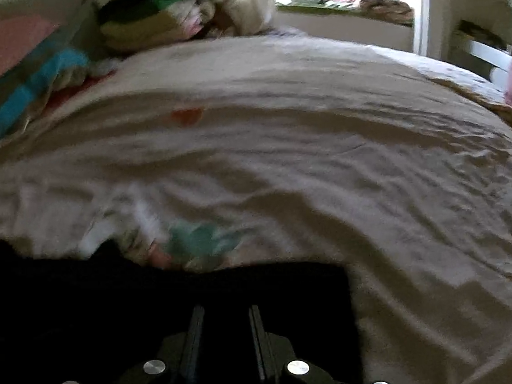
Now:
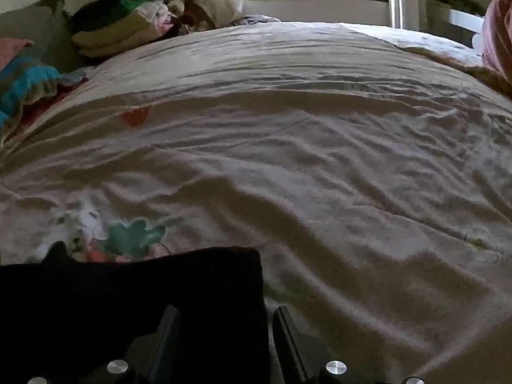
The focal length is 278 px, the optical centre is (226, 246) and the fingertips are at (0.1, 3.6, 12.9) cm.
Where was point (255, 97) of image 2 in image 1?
[311, 116]
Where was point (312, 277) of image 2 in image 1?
[387, 296]
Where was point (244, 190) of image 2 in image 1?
[320, 208]
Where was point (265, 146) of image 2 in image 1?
[329, 166]
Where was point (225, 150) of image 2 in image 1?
[290, 165]
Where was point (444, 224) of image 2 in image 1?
[483, 256]
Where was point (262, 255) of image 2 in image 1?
[347, 272]
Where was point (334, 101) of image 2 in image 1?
[384, 130]
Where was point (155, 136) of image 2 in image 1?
[213, 139]
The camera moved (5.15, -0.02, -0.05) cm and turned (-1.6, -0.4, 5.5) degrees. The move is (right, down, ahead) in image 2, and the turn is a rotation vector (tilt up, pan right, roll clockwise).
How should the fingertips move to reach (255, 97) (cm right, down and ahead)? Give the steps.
In image 1: (311, 116)
Lens distortion: too large to triangulate
Depth by eye ≈ 27.9 cm
Right of the camera ≈ 3.3 cm
Down from the camera ≈ -16.7 cm
From the fingertips = (right, down, depth) - fingertips = (3.3, -16.7, 27.9) - (0.1, 3.6, 12.9) = (3.2, -20.3, 15.0) cm
Between the fingers? no
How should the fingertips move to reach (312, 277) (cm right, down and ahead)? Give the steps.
In image 1: (387, 296)
Lens distortion: too large to triangulate
Depth by eye ≈ 13.9 cm
Right of the camera ≈ 4.5 cm
Down from the camera ≈ 1.6 cm
From the fingertips = (right, down, depth) - fingertips = (4.5, 1.6, 13.9) - (0.1, 3.6, 12.9) = (4.4, -2.0, 1.0) cm
Between the fingers? maybe
